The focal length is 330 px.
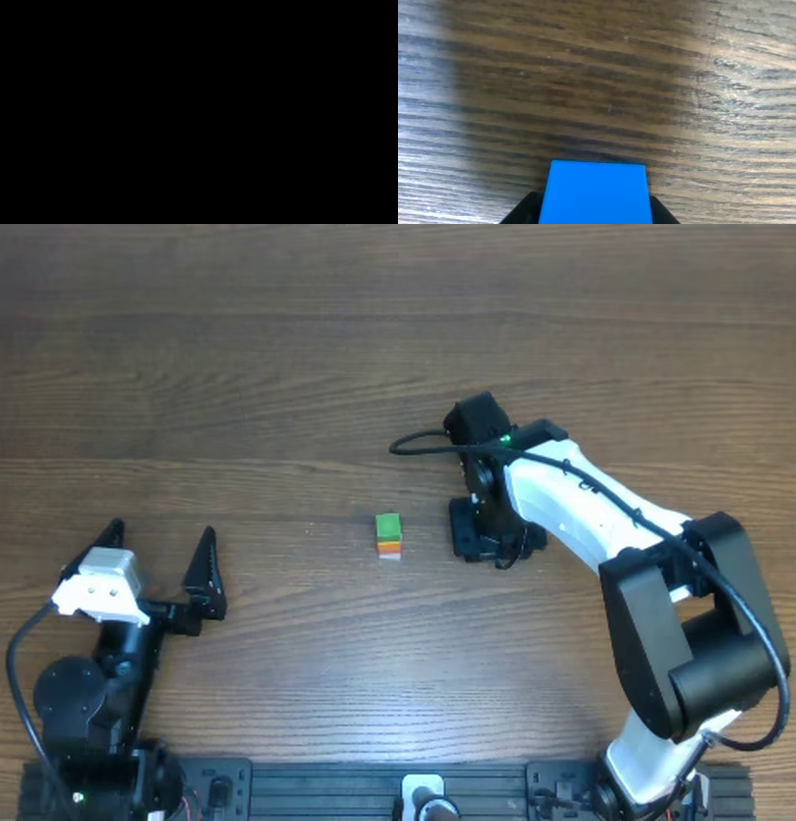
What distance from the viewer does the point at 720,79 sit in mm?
79

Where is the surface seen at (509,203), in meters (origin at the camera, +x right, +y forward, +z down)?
(-0.027, 0.101, 0.028)

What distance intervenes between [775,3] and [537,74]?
54 millimetres

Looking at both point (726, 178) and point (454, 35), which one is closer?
point (454, 35)

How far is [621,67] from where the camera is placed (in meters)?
0.08

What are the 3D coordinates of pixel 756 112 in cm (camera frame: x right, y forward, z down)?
(4.0, 8.3, 0.0)

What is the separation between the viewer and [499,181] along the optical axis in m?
0.10

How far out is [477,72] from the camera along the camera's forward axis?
7.8cm

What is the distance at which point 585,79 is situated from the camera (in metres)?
0.08

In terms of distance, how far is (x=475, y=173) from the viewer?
95 millimetres

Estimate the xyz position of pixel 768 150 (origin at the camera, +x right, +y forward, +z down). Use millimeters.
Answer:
(45, 89, 10)

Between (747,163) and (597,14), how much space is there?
58 mm

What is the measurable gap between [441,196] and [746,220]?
0.309ft

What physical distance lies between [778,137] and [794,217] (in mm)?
33

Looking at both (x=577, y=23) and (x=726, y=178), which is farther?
(x=726, y=178)

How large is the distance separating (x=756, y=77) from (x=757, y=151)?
2.2cm

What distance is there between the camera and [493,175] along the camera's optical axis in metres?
0.10

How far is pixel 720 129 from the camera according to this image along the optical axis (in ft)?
0.28

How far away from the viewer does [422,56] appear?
76 millimetres
